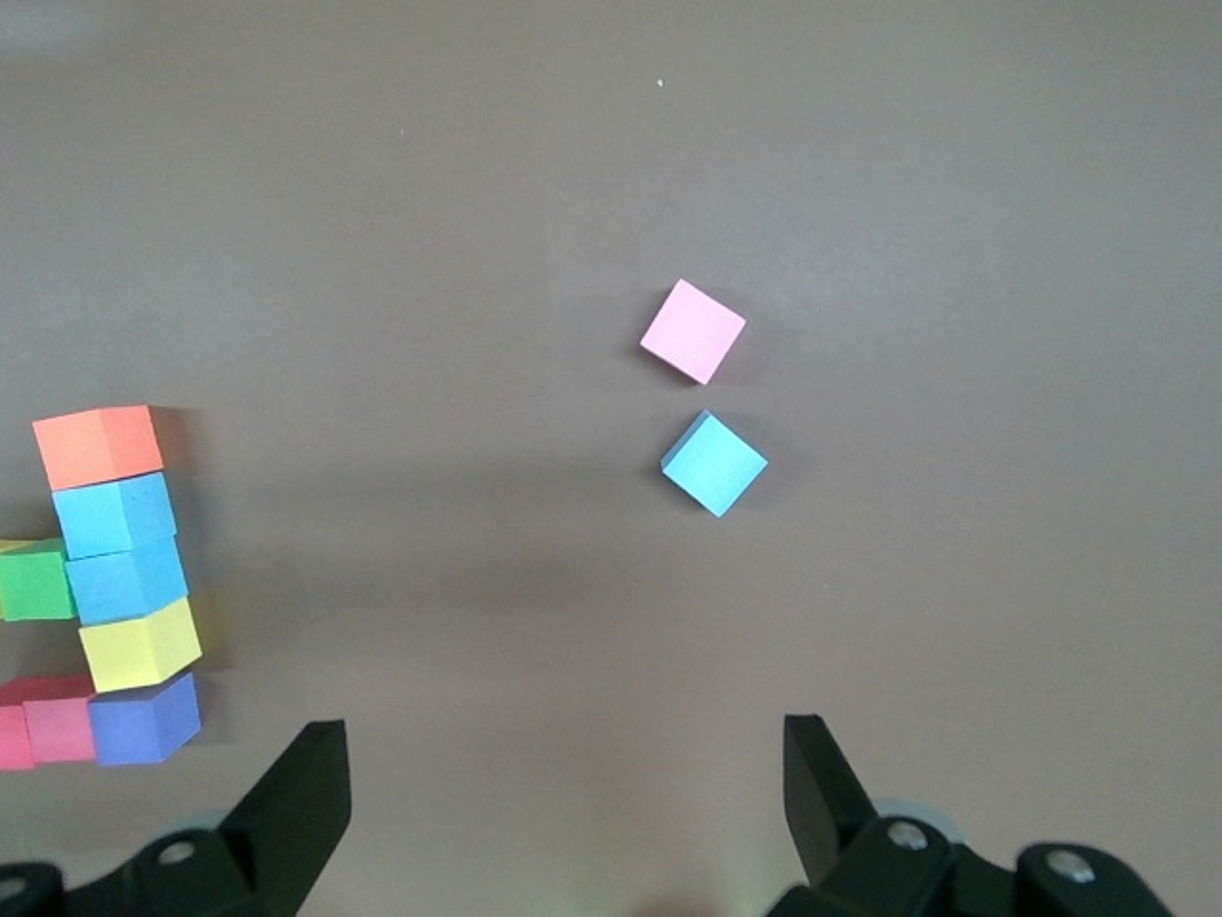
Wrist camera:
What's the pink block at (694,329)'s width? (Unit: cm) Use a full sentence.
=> Side to side, the width of the pink block at (694,329) is about 6.0cm.
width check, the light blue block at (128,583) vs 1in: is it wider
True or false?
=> true
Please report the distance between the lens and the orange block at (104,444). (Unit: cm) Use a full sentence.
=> The distance between the lens and the orange block at (104,444) is 61.0cm.
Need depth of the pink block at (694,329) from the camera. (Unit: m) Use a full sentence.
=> Measured from the camera, the pink block at (694,329) is 0.579m away.
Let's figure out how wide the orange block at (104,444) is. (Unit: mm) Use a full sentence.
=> From the image, the width of the orange block at (104,444) is estimated at 58mm.
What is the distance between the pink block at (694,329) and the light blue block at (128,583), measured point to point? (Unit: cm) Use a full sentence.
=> Going straight from the pink block at (694,329) to the light blue block at (128,583) covers 52.2cm.
